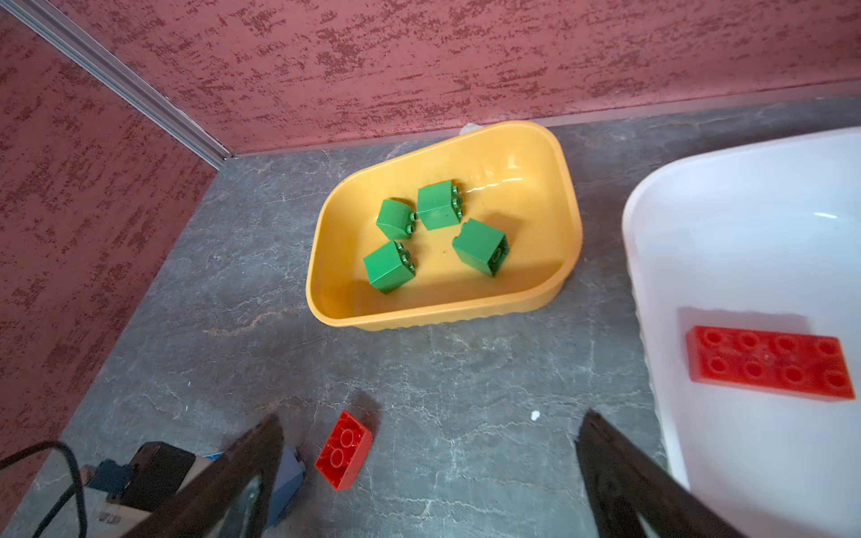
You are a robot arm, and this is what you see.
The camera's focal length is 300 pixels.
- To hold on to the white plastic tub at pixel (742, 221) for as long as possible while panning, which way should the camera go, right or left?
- Right
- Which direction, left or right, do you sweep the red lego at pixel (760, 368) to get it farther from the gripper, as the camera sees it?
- Right
